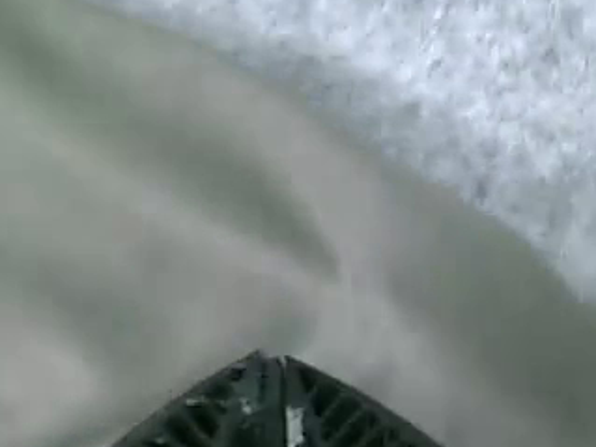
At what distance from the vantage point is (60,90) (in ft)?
0.513

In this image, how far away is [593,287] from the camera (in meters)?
0.163

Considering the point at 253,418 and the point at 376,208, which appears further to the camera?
the point at 376,208

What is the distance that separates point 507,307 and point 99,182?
0.081 metres

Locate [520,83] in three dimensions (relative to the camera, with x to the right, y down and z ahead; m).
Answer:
(0.040, -0.025, 0.151)

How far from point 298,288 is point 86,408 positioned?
1.94 inches

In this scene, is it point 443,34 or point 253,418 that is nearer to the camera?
point 253,418

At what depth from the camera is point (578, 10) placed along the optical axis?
14.7 centimetres

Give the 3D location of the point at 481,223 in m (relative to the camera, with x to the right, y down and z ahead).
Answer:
(0.035, 0.000, 0.159)

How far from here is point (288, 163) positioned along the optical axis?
0.513ft

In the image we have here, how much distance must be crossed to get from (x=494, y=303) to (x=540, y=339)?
0.49 inches

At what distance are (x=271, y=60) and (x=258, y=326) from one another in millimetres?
51

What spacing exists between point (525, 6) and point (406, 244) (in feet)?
0.155

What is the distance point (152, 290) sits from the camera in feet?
0.547

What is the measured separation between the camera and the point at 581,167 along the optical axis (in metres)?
0.156

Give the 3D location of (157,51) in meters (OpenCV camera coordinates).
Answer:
(-0.025, -0.030, 0.152)

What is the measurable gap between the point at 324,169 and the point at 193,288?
35 millimetres

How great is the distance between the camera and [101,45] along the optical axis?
153 mm

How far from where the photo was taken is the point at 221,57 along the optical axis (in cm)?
15.3

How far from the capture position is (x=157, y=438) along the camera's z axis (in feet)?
0.362
